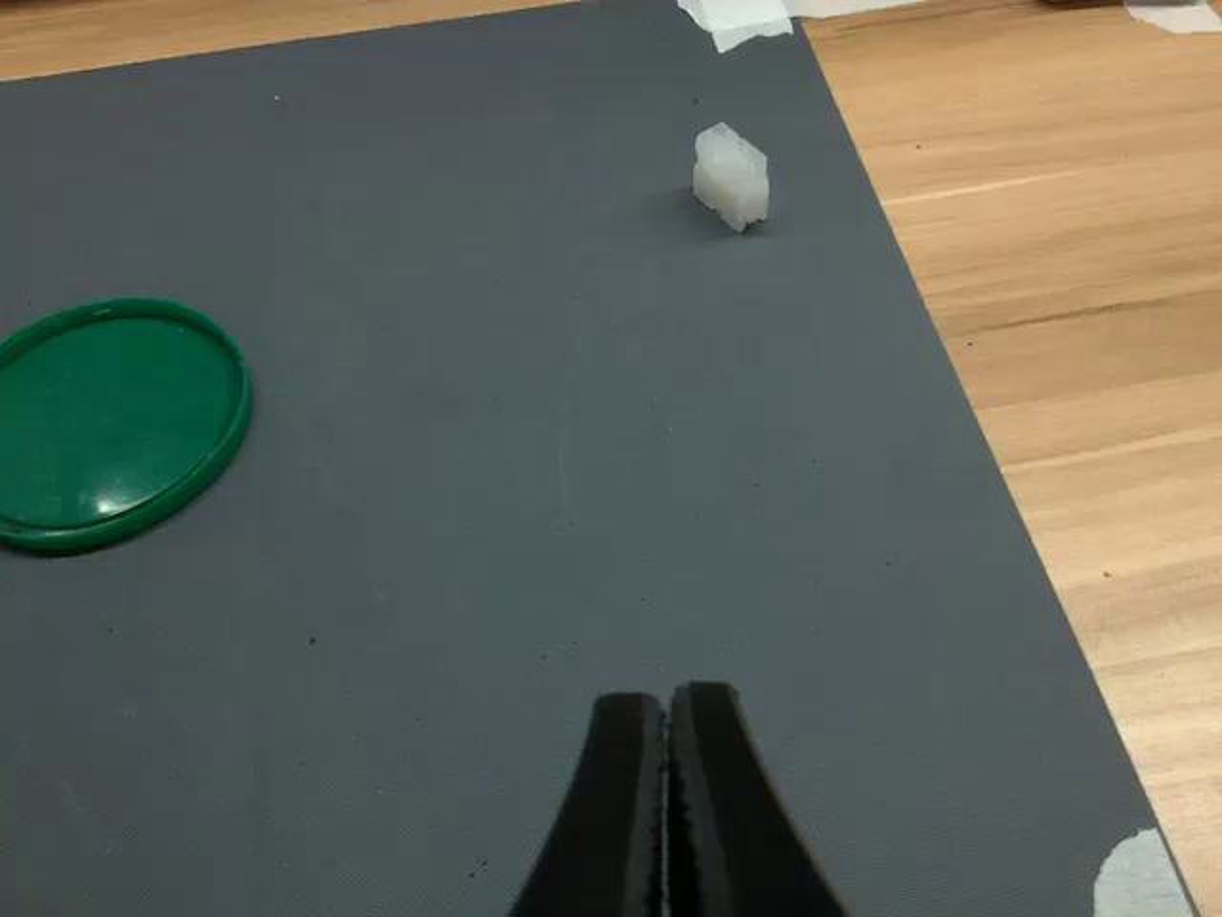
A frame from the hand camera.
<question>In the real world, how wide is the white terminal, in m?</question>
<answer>0.031 m</answer>
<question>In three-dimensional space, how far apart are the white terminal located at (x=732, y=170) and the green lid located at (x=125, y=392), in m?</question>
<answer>0.194 m</answer>
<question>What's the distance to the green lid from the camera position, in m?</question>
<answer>0.341 m</answer>
